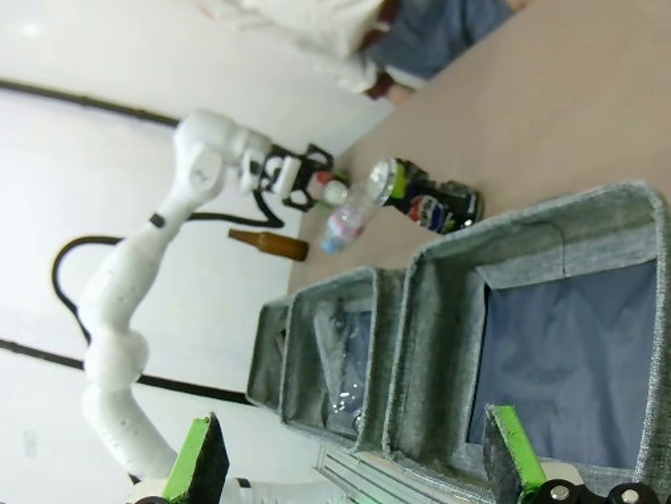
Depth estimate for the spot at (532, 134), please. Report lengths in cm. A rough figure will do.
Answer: About 49cm
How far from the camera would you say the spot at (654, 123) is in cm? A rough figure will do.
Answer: About 33cm
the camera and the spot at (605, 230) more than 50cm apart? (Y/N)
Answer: N
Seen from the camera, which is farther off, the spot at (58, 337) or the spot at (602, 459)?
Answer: The spot at (58, 337)
